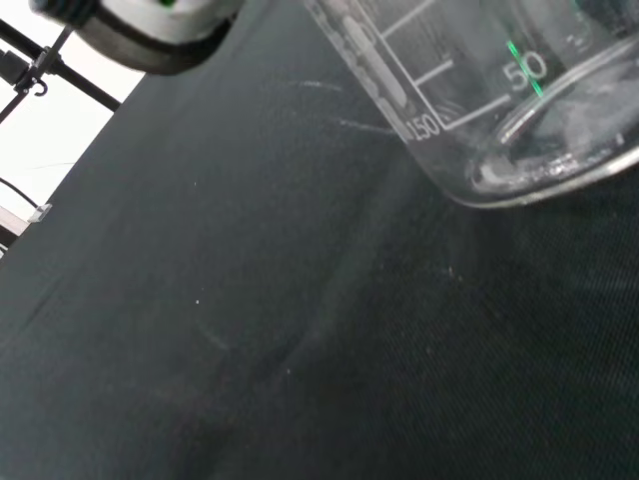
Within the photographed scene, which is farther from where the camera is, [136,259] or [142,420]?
[136,259]

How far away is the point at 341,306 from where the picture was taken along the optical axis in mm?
149

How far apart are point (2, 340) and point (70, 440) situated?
0.182 metres

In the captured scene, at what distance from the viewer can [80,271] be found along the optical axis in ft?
1.106

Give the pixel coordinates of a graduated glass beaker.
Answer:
(499, 90)

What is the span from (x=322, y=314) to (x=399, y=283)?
0.024 meters

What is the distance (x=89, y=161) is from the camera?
1.786 feet

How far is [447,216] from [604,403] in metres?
0.061

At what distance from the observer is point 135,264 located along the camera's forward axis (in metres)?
0.279

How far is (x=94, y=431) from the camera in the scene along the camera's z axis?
20.2cm

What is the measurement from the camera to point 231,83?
362mm

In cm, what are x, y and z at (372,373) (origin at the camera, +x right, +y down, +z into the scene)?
(1.1, 2.8, 12.7)

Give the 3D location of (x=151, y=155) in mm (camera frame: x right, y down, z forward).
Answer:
(-109, -54, 389)

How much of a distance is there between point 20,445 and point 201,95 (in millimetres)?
239

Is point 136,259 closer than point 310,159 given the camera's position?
No

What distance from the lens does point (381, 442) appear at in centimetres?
11.4

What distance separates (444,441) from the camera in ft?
0.344

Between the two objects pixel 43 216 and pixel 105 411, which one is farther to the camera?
pixel 43 216
